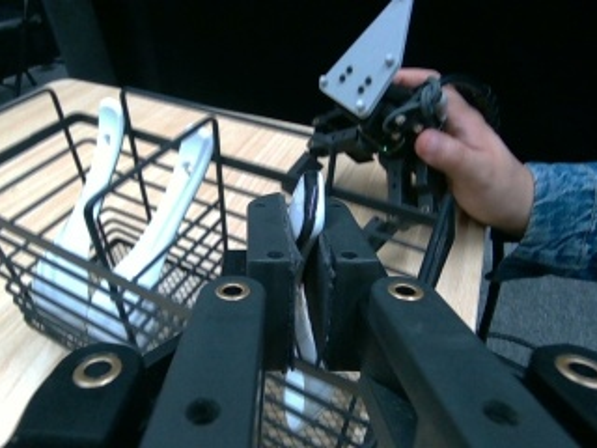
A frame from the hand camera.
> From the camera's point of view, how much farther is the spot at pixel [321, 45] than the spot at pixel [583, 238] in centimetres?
Just about 64.9 cm.
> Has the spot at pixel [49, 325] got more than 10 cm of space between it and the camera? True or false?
True
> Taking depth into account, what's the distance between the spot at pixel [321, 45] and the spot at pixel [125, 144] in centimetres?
Roughly 67.5 cm.
